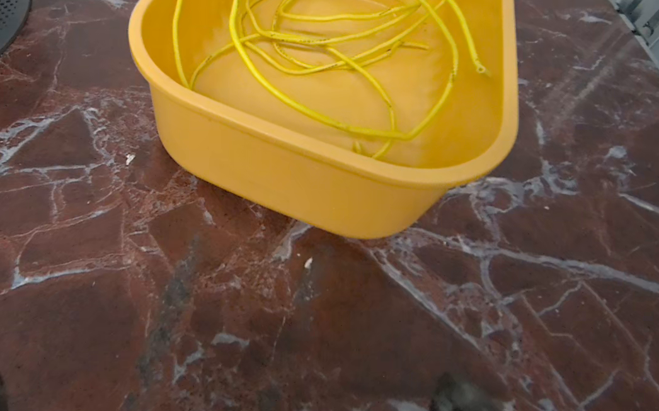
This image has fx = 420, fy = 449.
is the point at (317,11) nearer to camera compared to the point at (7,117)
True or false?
false

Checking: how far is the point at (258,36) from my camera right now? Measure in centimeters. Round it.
26 cm

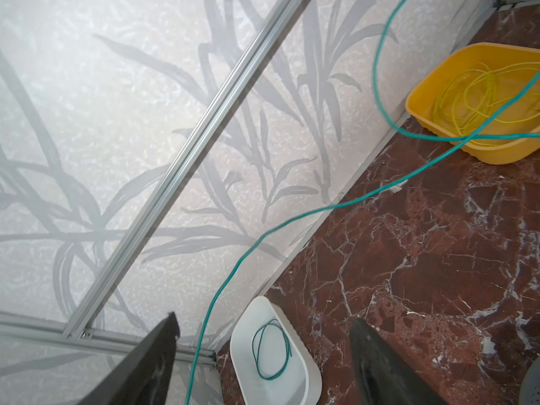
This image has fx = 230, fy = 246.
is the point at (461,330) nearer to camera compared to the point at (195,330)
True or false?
true

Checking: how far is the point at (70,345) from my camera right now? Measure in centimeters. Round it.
52 cm

